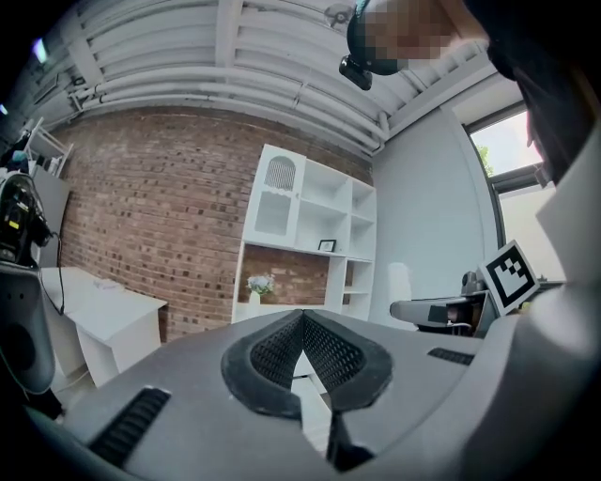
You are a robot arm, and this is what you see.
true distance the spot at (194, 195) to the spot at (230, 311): 0.913 m
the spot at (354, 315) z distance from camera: 1.090 m
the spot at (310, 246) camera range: 1.127 m
